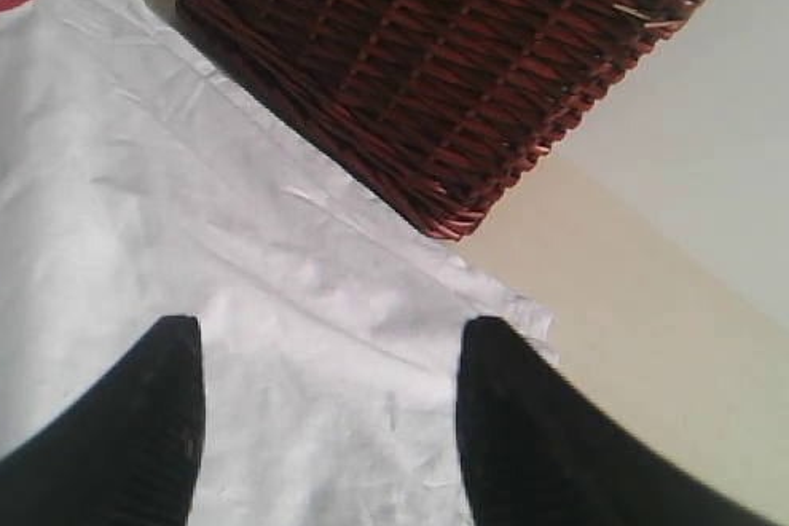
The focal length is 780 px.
Question: Need to know: does aligning with the T-shirt at (x=61, y=152) require a leftward move of the jaws?
Answer: Yes

Question: how far do I still have to push forward to be even with the T-shirt at (x=61, y=152)
Answer: About 11.2in

